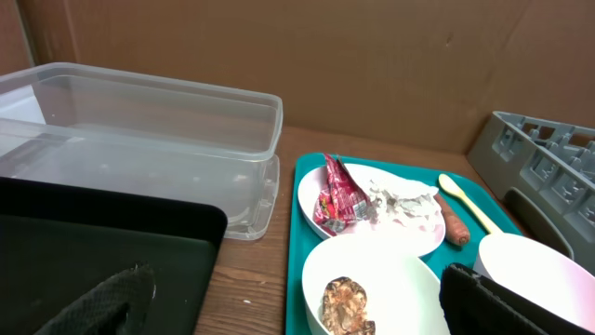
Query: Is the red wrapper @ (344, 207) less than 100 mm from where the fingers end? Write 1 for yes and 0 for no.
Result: 0
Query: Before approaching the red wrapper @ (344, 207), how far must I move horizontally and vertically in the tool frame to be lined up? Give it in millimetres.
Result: Right by 55 mm, down by 129 mm.
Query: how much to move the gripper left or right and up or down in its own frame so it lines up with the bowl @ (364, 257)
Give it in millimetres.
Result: Right by 63 mm, down by 128 mm.
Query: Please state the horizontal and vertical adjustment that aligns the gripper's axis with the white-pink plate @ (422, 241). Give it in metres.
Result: Right by 0.146 m, down by 0.160 m.
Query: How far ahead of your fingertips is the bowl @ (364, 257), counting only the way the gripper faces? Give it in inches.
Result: Approx. 5.8 in.
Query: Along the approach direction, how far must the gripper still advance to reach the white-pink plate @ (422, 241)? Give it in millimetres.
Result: Approx. 209 mm.
